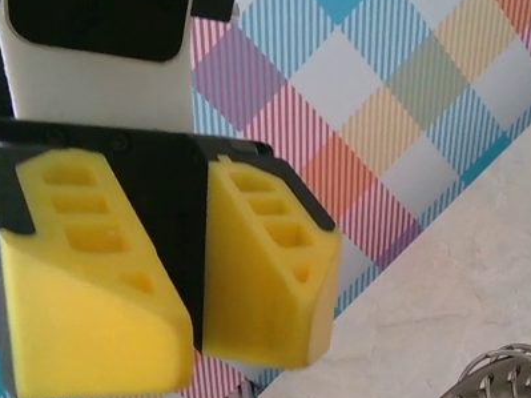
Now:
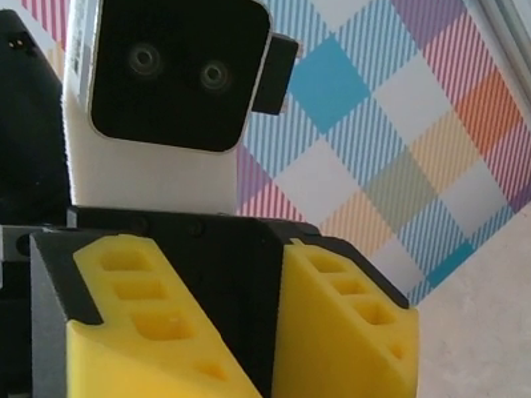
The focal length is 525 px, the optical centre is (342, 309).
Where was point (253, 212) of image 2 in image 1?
[269, 117]
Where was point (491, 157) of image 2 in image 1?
[530, 35]
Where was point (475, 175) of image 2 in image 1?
[512, 57]
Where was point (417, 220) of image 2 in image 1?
[447, 114]
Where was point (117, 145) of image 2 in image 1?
moved
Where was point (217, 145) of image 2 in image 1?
moved
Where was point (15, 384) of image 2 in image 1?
moved
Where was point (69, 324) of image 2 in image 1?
moved
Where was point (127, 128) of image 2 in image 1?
moved
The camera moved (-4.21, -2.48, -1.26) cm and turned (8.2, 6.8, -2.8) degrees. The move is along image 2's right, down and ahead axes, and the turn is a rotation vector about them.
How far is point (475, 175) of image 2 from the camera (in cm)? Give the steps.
In image 1: (512, 57)
Lens distortion: small
Corrected for the turn = (512, 57) rotated by (-8.2, -6.8, 2.8) degrees = (448, 156)
Shift in x = 448 - 475 = -27 px
Pixels from centre = 448 - 342 = 106 px
Depth = (focal length * move right - pixels from centre * move ahead) / shift = (525 * (-4.21) - 106 * (-1.26)) / (-27) = (-2210.25 - (-133.56)) / (-27) = -2076.69 / (-27) = 76.9 cm
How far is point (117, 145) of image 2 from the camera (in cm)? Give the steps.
In image 1: it moved, so can't triangulate
Depth: about 14.0 cm
